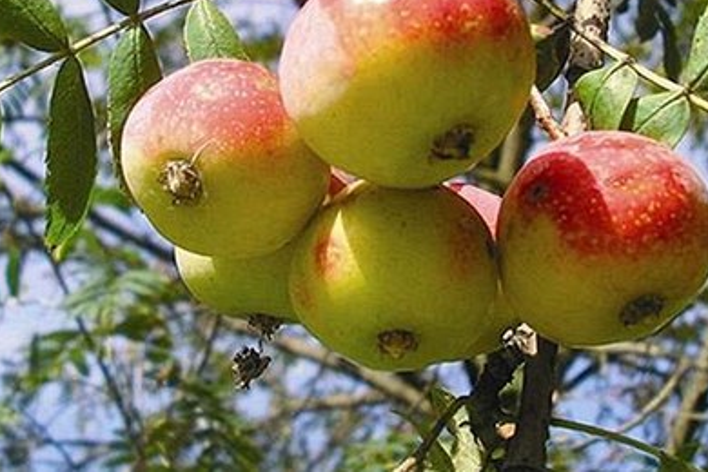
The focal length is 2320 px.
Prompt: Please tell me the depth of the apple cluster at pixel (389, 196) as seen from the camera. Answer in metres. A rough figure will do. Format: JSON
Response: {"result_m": 0.30}

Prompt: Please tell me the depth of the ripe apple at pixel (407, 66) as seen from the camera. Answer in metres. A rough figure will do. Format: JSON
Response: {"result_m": 0.28}

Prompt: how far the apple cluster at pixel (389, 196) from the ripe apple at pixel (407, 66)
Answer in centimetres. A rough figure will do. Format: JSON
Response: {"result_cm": 3}

